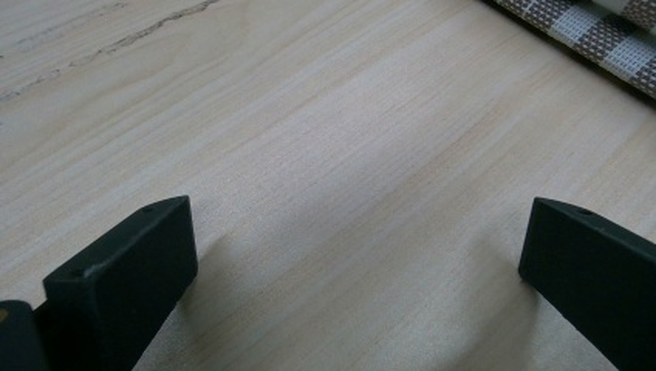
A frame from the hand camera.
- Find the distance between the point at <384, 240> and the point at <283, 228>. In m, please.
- ~0.031 m.
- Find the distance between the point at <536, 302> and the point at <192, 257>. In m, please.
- ~0.098 m.
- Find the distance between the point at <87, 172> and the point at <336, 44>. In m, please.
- ~0.105 m.
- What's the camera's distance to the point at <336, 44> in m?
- ~0.141 m.
